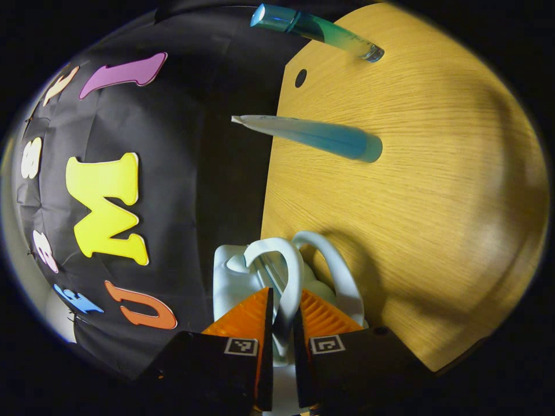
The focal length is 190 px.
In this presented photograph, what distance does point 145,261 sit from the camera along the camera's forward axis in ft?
1.311

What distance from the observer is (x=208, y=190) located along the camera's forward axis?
0.403 metres

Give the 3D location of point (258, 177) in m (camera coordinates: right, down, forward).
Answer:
(-0.046, -0.083, 0.436)

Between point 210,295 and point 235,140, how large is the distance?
505 mm

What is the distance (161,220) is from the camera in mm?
385

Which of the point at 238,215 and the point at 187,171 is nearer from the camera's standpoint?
the point at 187,171

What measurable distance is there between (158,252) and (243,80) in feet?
1.813

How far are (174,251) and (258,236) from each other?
0.233m

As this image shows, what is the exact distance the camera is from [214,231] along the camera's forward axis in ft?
1.422

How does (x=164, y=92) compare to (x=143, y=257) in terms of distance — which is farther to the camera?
(x=143, y=257)

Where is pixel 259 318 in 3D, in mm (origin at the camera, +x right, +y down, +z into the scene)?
(-10, 68, 83)

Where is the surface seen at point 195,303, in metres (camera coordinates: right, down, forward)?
(-0.269, 0.349, 0.479)

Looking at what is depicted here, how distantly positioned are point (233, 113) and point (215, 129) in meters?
0.061

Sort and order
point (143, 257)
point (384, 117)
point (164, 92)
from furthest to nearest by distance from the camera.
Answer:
point (143, 257) → point (164, 92) → point (384, 117)

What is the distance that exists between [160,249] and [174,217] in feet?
0.387

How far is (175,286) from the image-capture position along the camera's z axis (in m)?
0.445

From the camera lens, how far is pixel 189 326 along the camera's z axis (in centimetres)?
50.4

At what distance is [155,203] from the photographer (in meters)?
0.371

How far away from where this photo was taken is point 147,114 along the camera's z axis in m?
0.298

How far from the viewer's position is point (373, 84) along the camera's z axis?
0.125m

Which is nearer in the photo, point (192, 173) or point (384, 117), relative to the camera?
point (384, 117)

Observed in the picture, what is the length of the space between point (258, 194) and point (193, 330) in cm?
65.7

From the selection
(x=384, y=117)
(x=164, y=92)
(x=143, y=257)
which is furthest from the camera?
(x=143, y=257)
